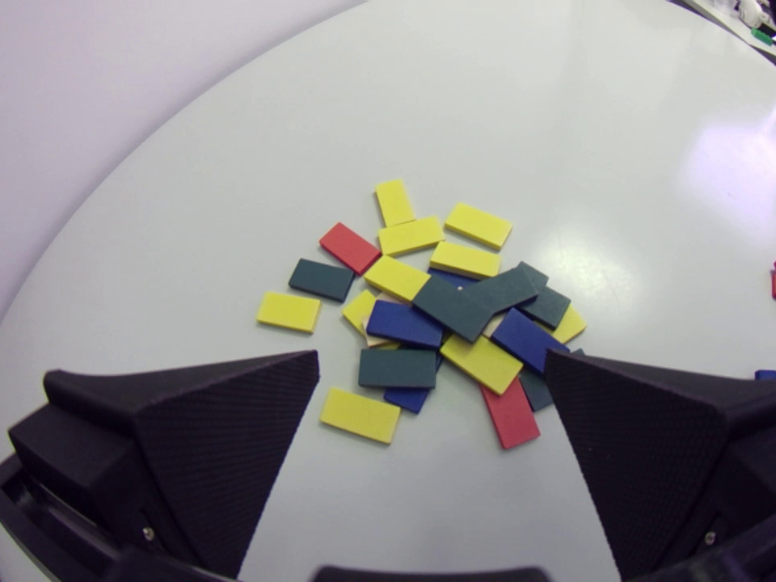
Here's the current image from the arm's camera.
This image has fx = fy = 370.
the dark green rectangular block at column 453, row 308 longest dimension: 4.0 centimetres.
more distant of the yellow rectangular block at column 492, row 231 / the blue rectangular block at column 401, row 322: The yellow rectangular block.
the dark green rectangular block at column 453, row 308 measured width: 2.3 centimetres.
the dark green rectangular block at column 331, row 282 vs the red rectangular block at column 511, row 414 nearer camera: The red rectangular block.
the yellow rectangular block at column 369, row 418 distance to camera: 18.6 centimetres.
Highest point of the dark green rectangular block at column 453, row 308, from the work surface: 2.1 centimetres.
